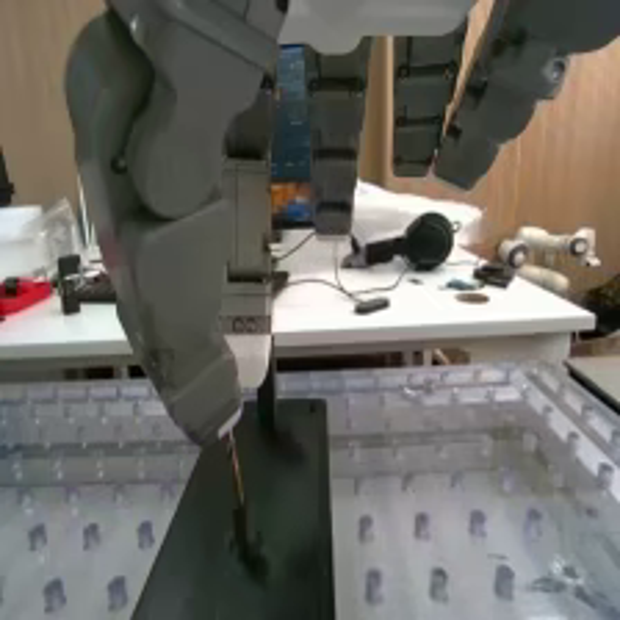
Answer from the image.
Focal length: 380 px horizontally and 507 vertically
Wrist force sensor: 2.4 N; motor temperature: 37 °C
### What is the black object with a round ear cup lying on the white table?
It looks like a pair of headphones.

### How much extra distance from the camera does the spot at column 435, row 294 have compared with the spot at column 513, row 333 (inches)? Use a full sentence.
The front-to-back separation from the spot at column 513, row 333 back to the spot at column 435, row 294 is 4.9 inches.

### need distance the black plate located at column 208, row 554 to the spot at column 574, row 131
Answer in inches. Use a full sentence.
The black plate located at column 208, row 554 and the spot at column 574, row 131 are 113.6 inches apart.

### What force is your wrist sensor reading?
2.4 N

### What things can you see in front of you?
Robot fingers, a dark plate, a clear plastic surface, a white table, headphones, cables and a monitor.

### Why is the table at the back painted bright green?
The table at the back isn't green; its top is white.

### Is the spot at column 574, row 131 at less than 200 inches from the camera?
yes

